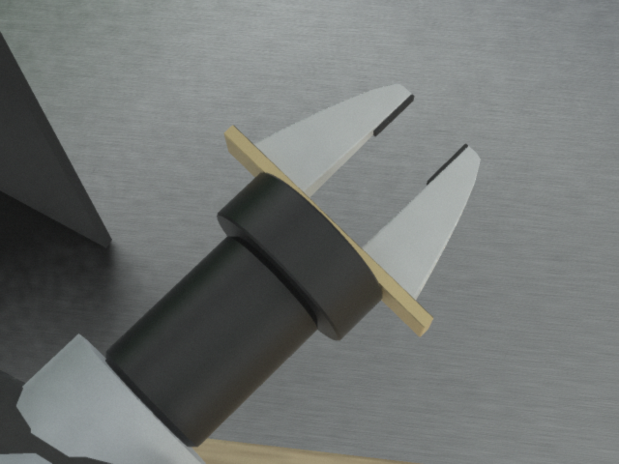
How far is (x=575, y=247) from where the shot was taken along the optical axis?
1.502 m

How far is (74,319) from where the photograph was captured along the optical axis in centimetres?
151.0

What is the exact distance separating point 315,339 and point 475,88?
16.99 inches

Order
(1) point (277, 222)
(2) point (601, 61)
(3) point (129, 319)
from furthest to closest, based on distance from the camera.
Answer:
1. (2) point (601, 61)
2. (3) point (129, 319)
3. (1) point (277, 222)

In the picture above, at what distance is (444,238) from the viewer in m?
0.484

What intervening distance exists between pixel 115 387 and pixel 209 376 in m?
0.038

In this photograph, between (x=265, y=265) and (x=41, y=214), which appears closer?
(x=265, y=265)

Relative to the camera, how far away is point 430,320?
1.537 feet

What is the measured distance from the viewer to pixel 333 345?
146.9cm

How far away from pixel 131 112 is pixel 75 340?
1.206m

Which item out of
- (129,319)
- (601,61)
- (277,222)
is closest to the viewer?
(277,222)

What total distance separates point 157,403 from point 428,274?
0.123 meters

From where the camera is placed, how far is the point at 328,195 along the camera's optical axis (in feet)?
5.121

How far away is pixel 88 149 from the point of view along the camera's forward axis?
1.619m

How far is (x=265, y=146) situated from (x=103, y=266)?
3.548 feet

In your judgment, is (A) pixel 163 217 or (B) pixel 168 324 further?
(A) pixel 163 217

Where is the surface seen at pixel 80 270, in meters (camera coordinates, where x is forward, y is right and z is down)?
(1.540, -0.306, 0.051)

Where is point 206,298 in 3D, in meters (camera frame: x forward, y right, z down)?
(0.458, -0.041, 0.026)

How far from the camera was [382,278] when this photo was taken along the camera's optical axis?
47.3 centimetres

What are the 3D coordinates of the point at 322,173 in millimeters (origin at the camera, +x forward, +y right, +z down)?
(490, 6, -25)

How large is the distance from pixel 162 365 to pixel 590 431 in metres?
1.045

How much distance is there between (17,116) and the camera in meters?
1.269

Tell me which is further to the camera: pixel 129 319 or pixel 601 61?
pixel 601 61
